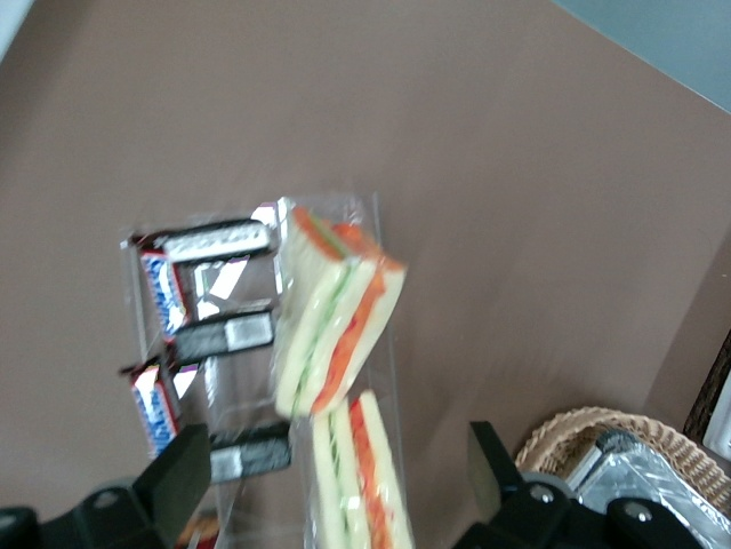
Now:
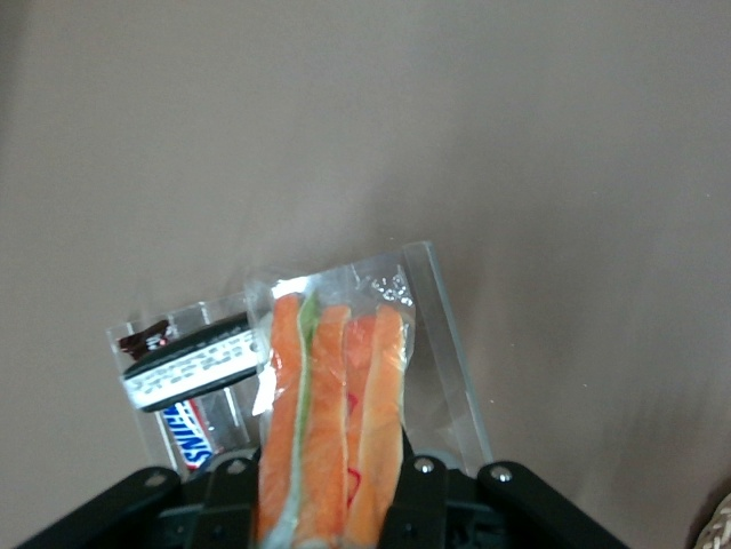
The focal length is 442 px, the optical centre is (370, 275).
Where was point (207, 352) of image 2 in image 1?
[225, 234]
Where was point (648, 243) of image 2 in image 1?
[517, 246]
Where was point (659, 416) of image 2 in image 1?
[507, 367]
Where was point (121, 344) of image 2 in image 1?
[132, 240]
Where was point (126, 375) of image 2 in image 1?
[166, 239]
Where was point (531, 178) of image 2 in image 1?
[450, 187]
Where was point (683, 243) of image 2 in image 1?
[539, 250]
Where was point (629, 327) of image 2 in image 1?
[497, 301]
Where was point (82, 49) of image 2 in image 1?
[143, 17]
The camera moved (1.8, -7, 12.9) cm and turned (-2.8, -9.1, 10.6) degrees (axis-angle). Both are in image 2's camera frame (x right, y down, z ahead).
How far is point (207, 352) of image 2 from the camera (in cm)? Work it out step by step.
Match in image 1: (225, 234)
Lens distortion: small
With the camera's turn undone = (225, 234) rotated by (2.8, 9.1, -10.6) degrees = (292, 234)
Shift in y = 234 − 352 = -118 px
Pixels from centre = 234 − 275 = -41 px
Depth = (focal length × move down − pixels from centre × move ahead) / shift = (442 × (-7) − (-41) × 12.9) / (-118) = (-3094 − (-528.9)) / (-118) = -2565.1 / (-118) = 21.7 cm
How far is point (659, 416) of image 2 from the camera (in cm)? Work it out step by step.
Match in image 1: (507, 367)
Lens distortion: small
With the camera's turn undone = (507, 367) rotated by (2.8, 9.1, -10.6) degrees = (601, 315)
Shift in y = 315 − 416 = -101 px
Pixels from centre = 315 − 275 = 40 px
Depth = (focal length × move down − pixels from centre × move ahead) / shift = (442 × (-7) − 40 × 12.9) / (-101) = (-3094 − 516) / (-101) = -3610 / (-101) = 35.7 cm
